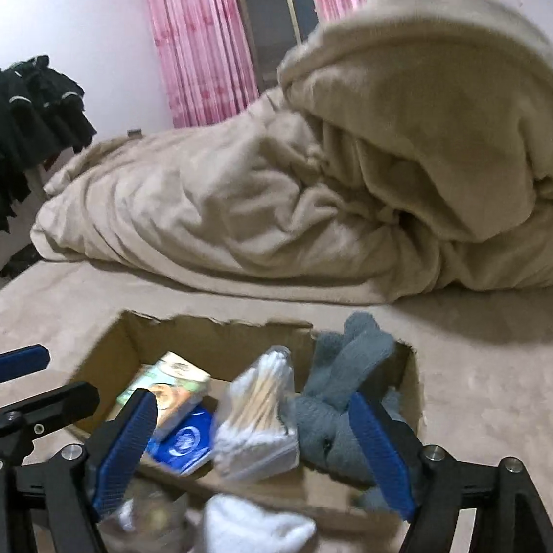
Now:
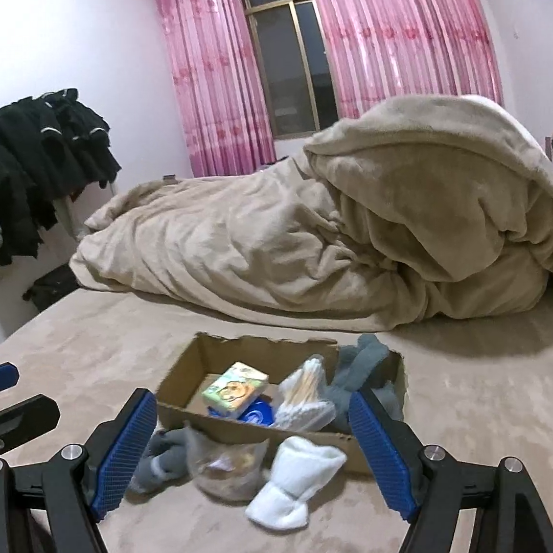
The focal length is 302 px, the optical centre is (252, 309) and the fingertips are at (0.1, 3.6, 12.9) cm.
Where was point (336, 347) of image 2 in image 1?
[311, 334]
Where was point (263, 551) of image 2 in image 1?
out of view
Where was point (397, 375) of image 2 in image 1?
[403, 377]
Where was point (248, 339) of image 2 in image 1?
[185, 320]
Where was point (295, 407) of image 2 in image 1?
[240, 435]
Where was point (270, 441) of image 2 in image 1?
[190, 497]
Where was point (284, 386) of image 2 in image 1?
[233, 390]
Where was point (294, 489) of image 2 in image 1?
out of view
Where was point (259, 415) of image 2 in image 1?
[195, 435]
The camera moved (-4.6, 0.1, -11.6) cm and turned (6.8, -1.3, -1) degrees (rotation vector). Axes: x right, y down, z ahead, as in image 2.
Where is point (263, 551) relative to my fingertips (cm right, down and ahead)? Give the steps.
Same point in image 1: out of view, so can't triangulate
Estimated depth ≈ 20.0 cm
Right of the camera ≈ 0.9 cm
Down from the camera ≈ 21.0 cm
Offset = (right, down, depth) − fingertips = (0.9, 21.0, 20.0) − (0.1, 3.6, 12.9) = (0.8, 17.4, 7.1) cm
If I closed now, would that point be between the fingertips? no
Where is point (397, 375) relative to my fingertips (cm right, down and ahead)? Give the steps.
Same point in image 1: (403, 377)
Lens distortion: large, but it has little effect on this depth
Corrected for the turn = (403, 377) rotated by (-6.8, 1.3, 1) degrees = (416, 420)
Disparity in y = 420 − 375 = 45 px
Pixels from centre = 420 − 309 = 111 px
Depth = (focal length × move down − pixels from centre × move ahead) / disparity = (302 × 0.1 − 111 × (-11.6)) / 45 = (30.2 − (-1287.6)) / 45 = 1317.8 / 45 = 29.3 cm
Right of the camera ≈ 15.5 cm
Down from the camera ≈ 7.0 cm
Offset = (right, down, depth) − fingertips = (15.5, 7.0, 29.3) − (0.1, 3.6, 12.9) = (15.4, 3.4, 16.4) cm
If I closed now, would that point be between the fingertips? no
